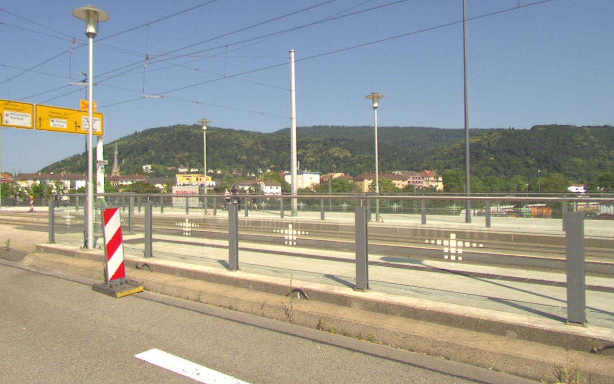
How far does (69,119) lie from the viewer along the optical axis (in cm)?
3760

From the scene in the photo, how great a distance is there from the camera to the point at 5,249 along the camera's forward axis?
10.0 m

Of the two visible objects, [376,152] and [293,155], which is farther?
[293,155]

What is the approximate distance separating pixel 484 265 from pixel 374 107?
9676mm

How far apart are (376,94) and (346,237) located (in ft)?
19.7

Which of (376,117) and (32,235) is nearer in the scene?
(32,235)

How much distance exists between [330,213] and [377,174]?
1475 cm

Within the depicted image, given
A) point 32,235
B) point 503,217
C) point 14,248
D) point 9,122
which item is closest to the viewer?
point 14,248

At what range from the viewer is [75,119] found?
3808 centimetres

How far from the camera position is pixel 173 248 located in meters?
8.90

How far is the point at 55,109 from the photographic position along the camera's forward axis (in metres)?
36.7

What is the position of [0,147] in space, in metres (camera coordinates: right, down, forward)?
(-35.90, -5.02, 52.35)

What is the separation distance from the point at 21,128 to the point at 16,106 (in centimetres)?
171

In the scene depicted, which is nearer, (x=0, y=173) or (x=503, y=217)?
(x=503, y=217)

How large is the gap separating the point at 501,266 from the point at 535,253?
199 cm

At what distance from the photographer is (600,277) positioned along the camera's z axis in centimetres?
722

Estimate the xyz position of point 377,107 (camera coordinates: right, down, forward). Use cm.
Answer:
(250, -295, 1718)

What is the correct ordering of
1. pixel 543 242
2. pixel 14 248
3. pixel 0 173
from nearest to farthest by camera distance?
1. pixel 14 248
2. pixel 543 242
3. pixel 0 173

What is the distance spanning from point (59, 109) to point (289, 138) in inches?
849

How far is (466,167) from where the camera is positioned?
2226 cm

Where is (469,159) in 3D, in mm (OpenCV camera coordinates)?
(7306, -1442, 22191)

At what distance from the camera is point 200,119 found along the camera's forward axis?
72.4 feet

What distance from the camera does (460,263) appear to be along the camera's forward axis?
8.49 m
